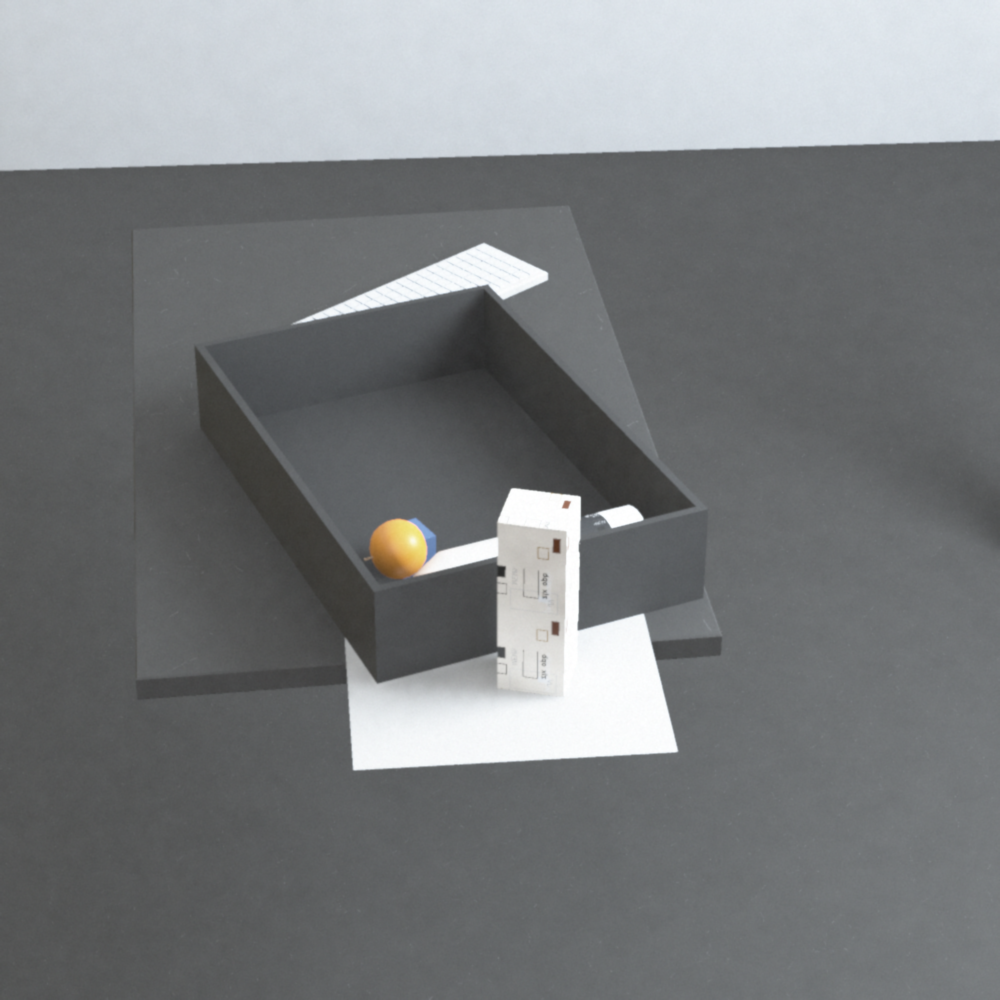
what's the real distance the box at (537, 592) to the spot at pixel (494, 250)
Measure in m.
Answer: I get 1.04 m.
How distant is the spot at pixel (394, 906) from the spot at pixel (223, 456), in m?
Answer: They're about 0.72 m apart.
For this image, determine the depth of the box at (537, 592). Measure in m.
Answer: Roughly 2.59 m from the viewpoint.
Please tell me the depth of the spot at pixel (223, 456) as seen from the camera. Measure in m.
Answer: I'd estimate 3.07 m.
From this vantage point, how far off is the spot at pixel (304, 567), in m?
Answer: Close to 2.84 m.
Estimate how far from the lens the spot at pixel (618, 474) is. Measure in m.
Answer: The depth is 2.94 m.
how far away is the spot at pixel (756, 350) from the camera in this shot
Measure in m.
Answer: Maybe 4.73 m.
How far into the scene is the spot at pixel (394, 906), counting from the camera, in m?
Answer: Depth: 3.39 m.
